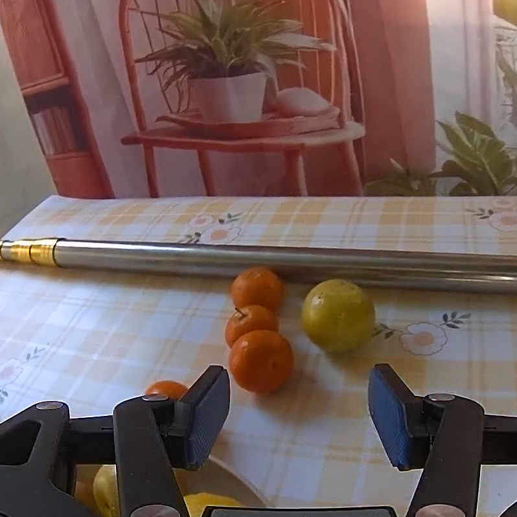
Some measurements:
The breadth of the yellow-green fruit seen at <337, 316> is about 4.6 cm.
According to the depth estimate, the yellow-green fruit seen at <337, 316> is 29.8 cm from the camera.
